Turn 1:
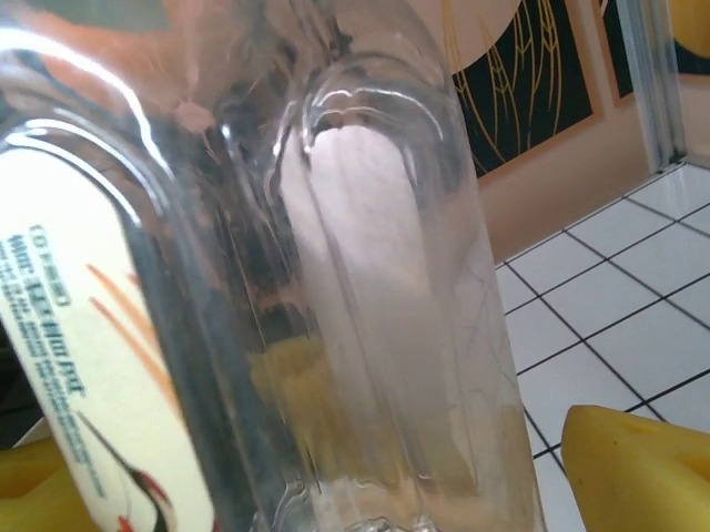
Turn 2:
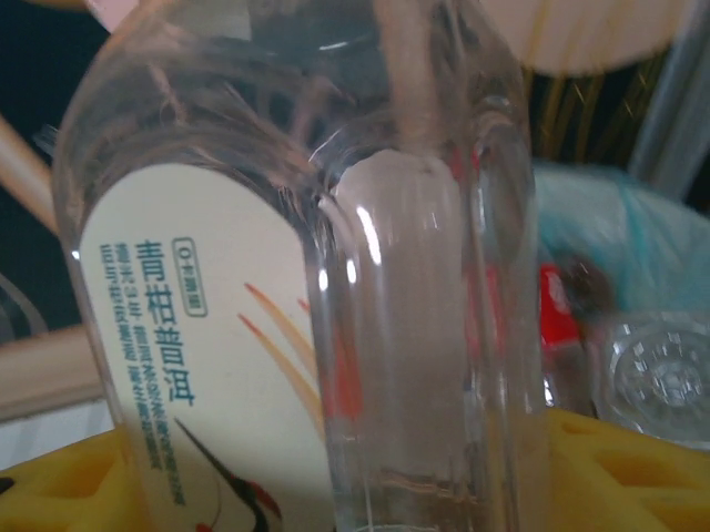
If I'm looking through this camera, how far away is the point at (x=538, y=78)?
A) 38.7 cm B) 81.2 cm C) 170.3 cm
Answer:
A) 38.7 cm
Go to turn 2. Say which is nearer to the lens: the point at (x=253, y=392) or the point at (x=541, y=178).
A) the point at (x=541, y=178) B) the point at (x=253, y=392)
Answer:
B) the point at (x=253, y=392)
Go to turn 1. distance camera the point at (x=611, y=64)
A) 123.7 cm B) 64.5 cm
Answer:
B) 64.5 cm
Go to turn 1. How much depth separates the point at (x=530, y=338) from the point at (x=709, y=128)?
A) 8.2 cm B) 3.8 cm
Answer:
A) 8.2 cm
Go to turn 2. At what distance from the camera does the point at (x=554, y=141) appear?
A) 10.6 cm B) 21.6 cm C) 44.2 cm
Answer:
C) 44.2 cm
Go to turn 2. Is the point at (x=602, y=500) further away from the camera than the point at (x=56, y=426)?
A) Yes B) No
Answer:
B) No
